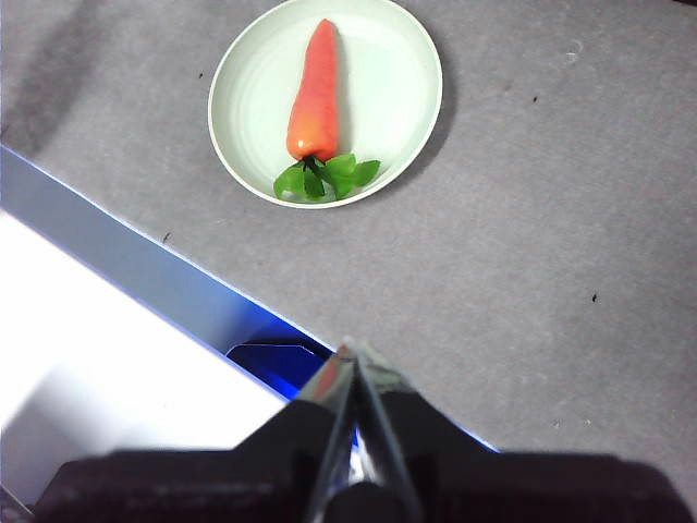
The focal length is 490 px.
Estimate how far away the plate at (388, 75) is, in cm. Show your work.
Real size ≈ 19.9 cm
Opposite edges: (208, 104), (440, 104)
Size in the image = 440 - 208 = 232 px
Depth = focal length · real size / size in the image = 490 · 19.9 / 232 = 42.0 cm
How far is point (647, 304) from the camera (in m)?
0.343
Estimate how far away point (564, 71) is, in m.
0.396
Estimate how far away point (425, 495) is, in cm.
6.6
